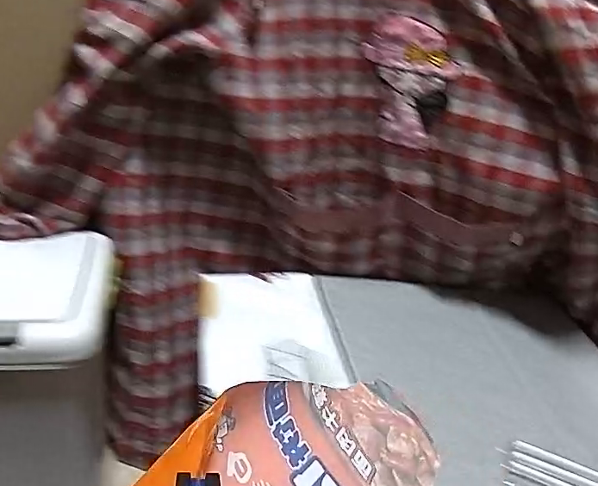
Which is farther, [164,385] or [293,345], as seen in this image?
[164,385]

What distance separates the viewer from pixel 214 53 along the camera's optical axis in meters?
0.54

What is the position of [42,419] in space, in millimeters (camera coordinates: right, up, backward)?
(-241, -162, -440)

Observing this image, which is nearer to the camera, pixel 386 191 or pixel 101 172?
pixel 101 172

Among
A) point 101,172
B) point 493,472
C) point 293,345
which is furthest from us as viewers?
point 101,172

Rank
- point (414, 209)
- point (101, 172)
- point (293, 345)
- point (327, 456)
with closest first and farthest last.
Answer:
point (327, 456)
point (293, 345)
point (101, 172)
point (414, 209)

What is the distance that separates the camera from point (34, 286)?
1.505ft

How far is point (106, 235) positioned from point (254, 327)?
222mm

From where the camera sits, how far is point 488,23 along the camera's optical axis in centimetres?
52.5

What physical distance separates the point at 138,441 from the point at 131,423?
0.03 metres

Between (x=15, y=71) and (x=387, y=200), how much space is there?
0.46 meters

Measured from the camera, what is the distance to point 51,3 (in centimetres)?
50.9

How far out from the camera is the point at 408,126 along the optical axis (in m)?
0.60

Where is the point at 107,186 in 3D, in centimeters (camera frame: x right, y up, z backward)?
(-21.4, 7.0, -57.7)

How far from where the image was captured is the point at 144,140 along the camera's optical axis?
583 mm

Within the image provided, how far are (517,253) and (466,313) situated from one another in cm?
9.9

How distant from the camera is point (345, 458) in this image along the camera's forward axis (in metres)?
0.21

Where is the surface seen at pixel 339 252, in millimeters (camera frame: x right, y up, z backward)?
(50, -10, -650)

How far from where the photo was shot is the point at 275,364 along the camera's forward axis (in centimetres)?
46.2

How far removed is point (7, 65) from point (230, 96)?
0.846ft

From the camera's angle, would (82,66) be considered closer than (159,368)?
Yes

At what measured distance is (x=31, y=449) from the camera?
1.483 ft

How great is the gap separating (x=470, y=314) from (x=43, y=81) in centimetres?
57.1
